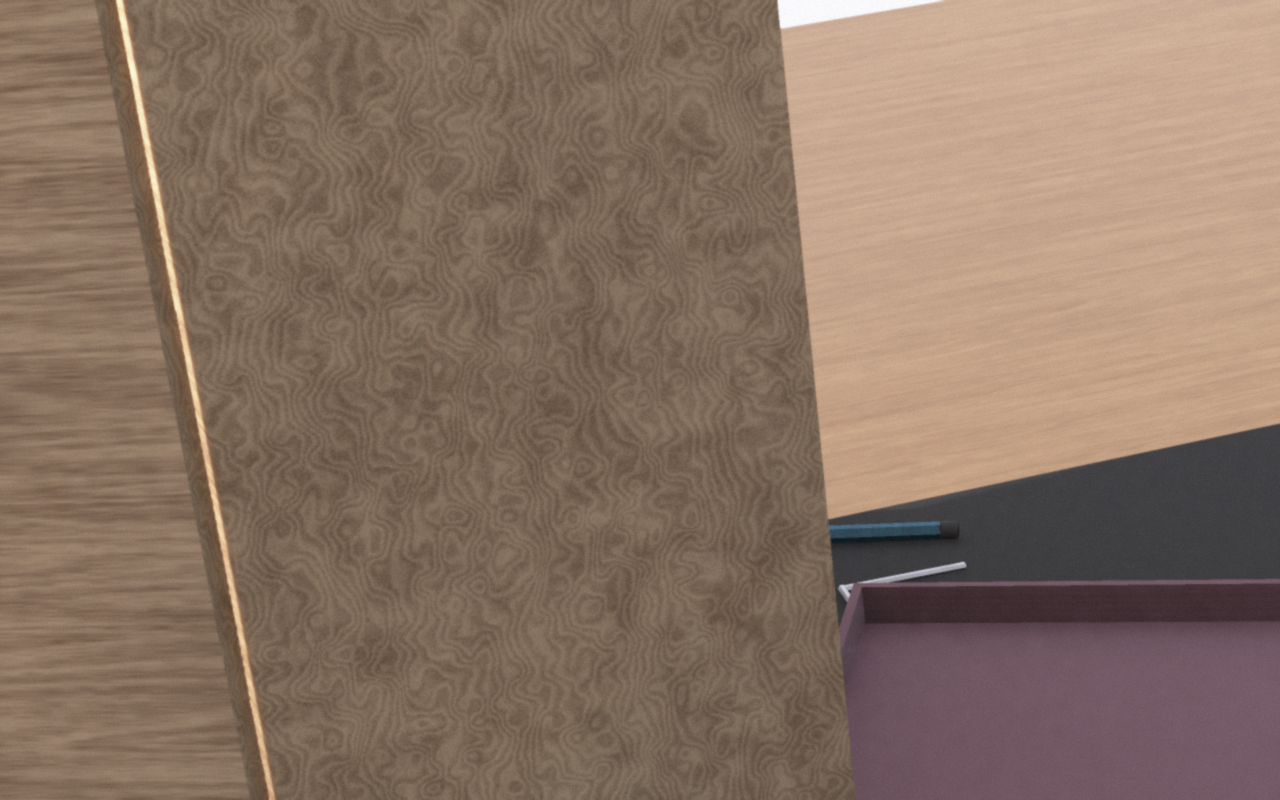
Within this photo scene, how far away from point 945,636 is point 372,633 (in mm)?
443

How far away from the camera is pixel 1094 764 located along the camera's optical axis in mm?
1025

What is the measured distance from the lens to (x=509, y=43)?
0.726 metres

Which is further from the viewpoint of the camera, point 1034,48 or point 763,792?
point 1034,48

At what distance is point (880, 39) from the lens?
217.55 inches

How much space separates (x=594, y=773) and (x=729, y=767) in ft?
0.158

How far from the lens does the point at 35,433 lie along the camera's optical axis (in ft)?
2.399

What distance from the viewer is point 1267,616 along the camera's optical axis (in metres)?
1.124

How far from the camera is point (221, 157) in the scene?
27.78 inches

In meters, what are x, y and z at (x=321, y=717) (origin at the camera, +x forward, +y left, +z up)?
(0.768, 0.098, -0.098)

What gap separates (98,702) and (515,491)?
0.143 meters

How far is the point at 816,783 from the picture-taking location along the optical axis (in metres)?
0.842

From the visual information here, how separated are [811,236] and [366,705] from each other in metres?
3.494

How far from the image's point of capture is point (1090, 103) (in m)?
4.818

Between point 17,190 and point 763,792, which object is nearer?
point 17,190

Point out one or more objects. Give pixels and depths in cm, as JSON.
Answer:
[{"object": "pencil", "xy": [894, 532], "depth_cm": 125.5}]

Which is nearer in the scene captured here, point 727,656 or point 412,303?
point 412,303

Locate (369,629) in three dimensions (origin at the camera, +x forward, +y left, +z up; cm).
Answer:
(76.6, 8.3, -7.0)
